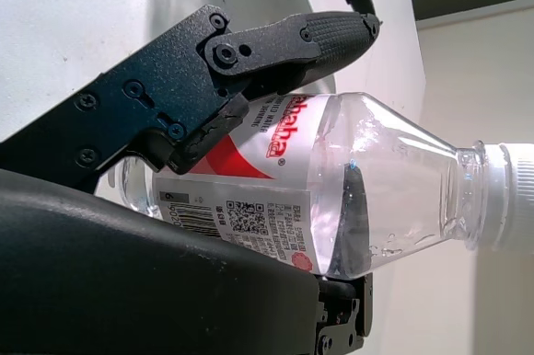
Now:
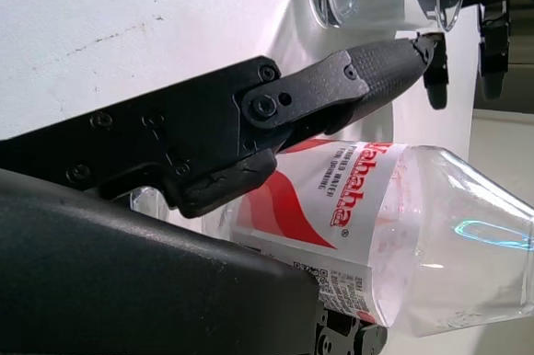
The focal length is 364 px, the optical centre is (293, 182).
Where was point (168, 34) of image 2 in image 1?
[14, 0]
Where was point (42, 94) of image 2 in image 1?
out of view
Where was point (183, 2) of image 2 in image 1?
out of view
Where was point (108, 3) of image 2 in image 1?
out of view
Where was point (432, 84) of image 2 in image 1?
out of view
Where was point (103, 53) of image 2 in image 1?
out of view
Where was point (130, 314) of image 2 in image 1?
on the gripper
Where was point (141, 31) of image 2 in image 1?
out of view
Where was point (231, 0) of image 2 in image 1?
out of view
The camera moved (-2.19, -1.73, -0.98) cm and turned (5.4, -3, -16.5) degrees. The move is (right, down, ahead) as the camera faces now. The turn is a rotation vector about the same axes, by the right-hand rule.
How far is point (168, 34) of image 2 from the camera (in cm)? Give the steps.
Match in image 1: (14, 0)
Lens distortion: small
Without the rotation = (14, 0) rotated by (-5.4, 3, 16.5) degrees = (108, -16)
Parallax in x = 108 - 168 = -60 px
Pixels from centre = 108 - 293 = -185 px
Depth = (focal length * move right - pixels from centre * move ahead) / parallax = (364 * (-2.19) - (-185) * (-0.98)) / (-60) = (-797.16 - 181.3) / (-60) = -978.46 / (-60) = 16.3 cm
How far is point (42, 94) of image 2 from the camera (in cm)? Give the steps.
Match in image 1: out of view, so can't triangulate
Estimated depth: about 12.6 cm
